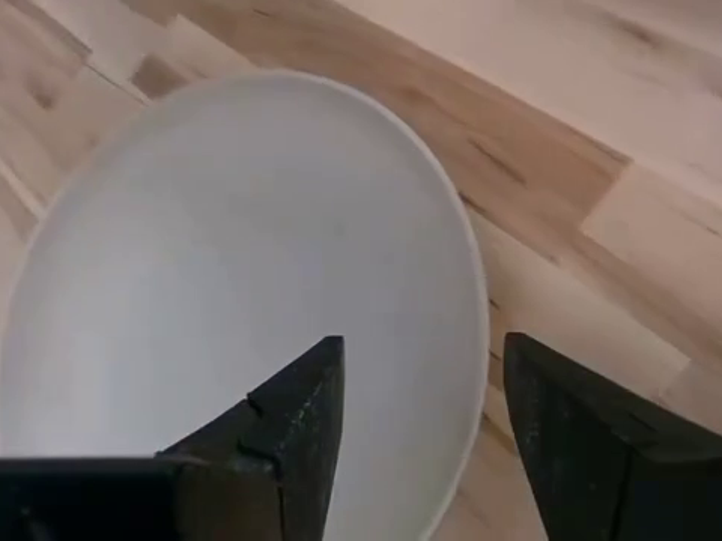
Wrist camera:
1. the camera and pixel column 381, row 238 more than 14 centimetres apart?
Yes.
2. the camera and pixel column 620, row 414 more than 4 centimetres apart?
Yes.
3. the camera and pixel column 169, row 33 more than 40 centimetres apart?
No.
4. the camera and pixel column 269, row 483 more than 8 centimetres apart?
No.
5. the camera and pixel column 348, row 175 more than 30 centimetres apart?
No.
6. the camera and pixel column 98, row 260 more than 10 centimetres apart?
Yes.
